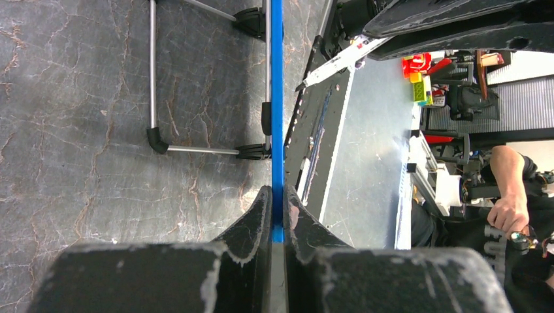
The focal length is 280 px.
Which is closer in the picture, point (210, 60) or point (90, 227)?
point (90, 227)

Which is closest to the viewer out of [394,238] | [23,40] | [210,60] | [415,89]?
[23,40]

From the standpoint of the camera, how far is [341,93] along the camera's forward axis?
0.526 meters

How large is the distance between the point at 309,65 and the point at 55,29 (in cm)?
33.0

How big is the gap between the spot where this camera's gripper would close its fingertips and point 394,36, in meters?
0.115

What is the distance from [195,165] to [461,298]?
277mm

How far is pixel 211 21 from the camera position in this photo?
307 mm

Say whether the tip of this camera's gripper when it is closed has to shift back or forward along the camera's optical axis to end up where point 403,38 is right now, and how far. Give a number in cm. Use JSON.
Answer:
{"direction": "forward", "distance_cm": 2.0}

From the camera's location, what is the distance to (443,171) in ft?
3.346

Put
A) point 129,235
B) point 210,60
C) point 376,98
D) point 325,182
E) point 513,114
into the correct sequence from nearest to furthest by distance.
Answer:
point 129,235, point 210,60, point 325,182, point 376,98, point 513,114

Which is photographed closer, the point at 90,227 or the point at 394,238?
the point at 90,227

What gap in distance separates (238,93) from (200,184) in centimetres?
11.7

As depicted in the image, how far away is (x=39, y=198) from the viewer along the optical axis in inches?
7.62

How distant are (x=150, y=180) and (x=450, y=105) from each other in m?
3.967

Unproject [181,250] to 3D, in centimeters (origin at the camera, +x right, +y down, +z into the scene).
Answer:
(-1.3, 1.2, 3.7)

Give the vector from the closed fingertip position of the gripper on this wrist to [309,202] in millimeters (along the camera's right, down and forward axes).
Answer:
(47, 50, 287)

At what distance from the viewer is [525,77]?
2983 millimetres

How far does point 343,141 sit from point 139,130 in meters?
0.373

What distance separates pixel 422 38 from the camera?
16.6 centimetres

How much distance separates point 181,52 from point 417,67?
0.774m

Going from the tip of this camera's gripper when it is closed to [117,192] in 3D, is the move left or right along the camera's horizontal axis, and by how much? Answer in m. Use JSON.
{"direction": "left", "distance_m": 0.133}

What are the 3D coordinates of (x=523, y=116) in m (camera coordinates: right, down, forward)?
(2.676, -0.458, 3.080)

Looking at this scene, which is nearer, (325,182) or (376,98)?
(325,182)

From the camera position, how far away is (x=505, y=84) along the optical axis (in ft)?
10.283

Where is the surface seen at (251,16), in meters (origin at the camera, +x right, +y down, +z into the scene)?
(-0.034, -0.163, 0.324)

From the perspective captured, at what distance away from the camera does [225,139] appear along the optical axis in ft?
1.043

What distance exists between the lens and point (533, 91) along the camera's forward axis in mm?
3009
